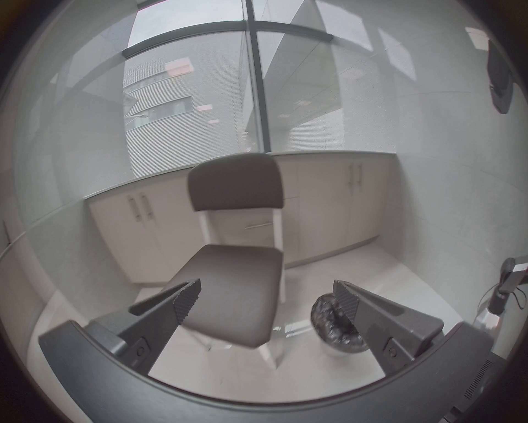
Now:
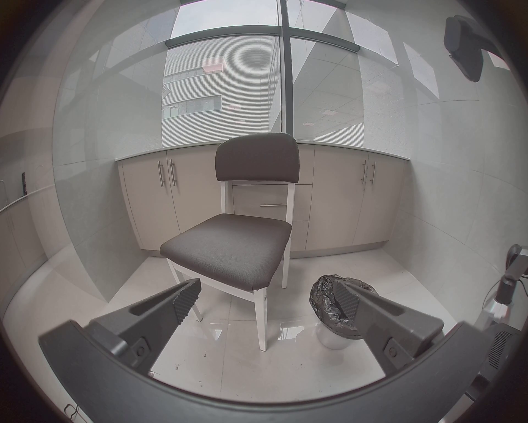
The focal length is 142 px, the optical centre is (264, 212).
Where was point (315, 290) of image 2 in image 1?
[315, 312]
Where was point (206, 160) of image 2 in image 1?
[178, 188]
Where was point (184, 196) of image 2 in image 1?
[163, 229]
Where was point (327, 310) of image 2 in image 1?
[328, 333]
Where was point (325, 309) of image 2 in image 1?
[327, 333]
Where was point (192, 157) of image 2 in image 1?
[163, 187]
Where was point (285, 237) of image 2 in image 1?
[278, 272]
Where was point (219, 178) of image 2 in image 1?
[196, 209]
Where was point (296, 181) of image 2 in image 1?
[282, 206]
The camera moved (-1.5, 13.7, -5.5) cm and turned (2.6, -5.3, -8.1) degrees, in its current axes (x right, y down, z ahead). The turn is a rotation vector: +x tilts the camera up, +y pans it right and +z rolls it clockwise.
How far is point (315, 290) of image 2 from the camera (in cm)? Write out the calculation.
In image 1: (315, 312)
Lens distortion: too large to triangulate
Estimated depth ≈ 47.7 cm
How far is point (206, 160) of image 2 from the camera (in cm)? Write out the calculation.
In image 1: (178, 188)
Lens distortion: too large to triangulate
Estimated depth ≈ 69.0 cm
